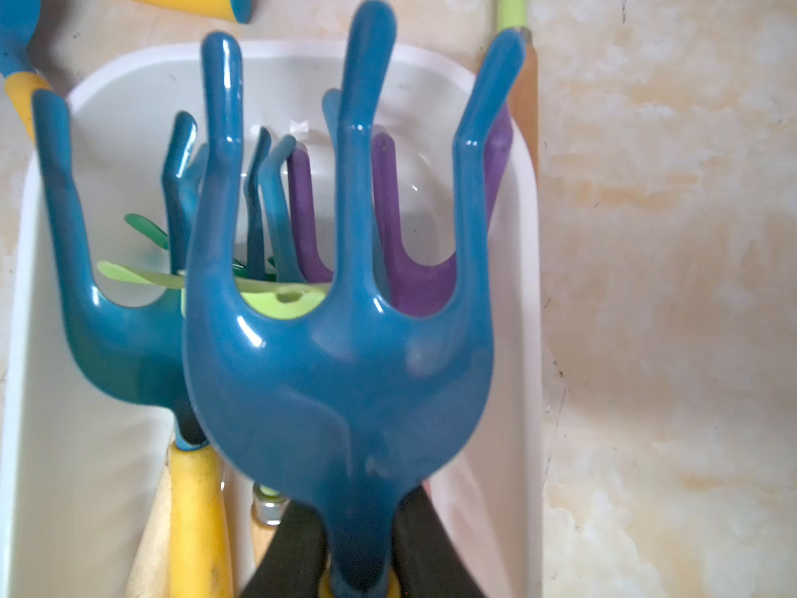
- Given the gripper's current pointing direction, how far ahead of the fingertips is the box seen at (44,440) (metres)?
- 0.014 m
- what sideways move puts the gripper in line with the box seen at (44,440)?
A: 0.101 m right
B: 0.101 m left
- B
